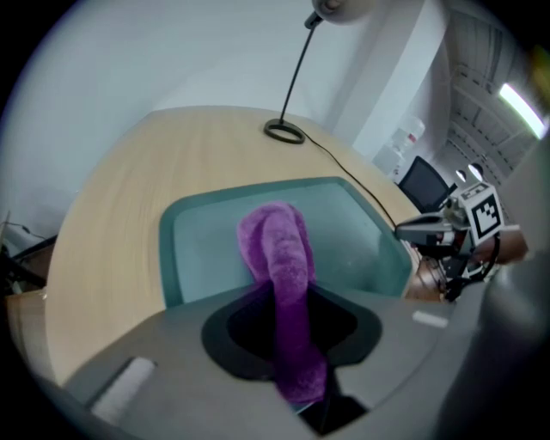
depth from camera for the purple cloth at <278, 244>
It's about 4.2 in away.
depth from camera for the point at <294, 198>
It's about 8.2 in away.
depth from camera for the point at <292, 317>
It's about 3.3 in away.
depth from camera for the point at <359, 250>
It's about 7.4 in away.
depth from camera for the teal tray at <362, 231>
It's about 8.5 in away.
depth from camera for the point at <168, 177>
It's about 6.2 in away.
